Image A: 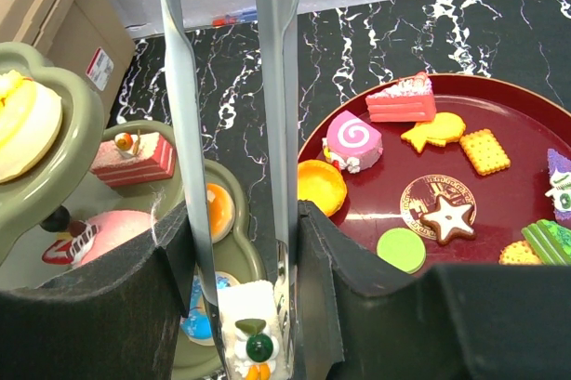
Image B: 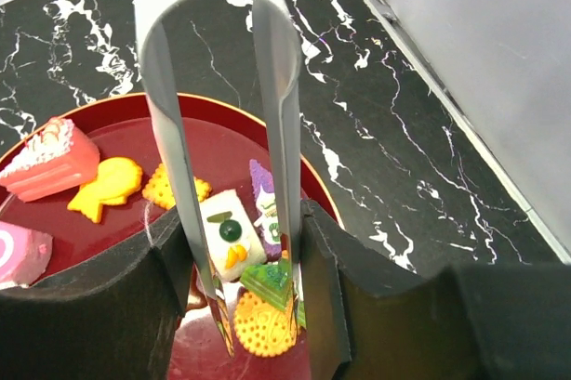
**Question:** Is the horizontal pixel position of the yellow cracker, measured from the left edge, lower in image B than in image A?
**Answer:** Yes.

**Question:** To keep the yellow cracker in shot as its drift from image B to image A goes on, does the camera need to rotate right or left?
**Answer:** Right.

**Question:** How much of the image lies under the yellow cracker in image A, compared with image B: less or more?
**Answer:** More.

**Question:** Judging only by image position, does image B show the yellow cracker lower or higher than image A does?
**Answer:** Lower.

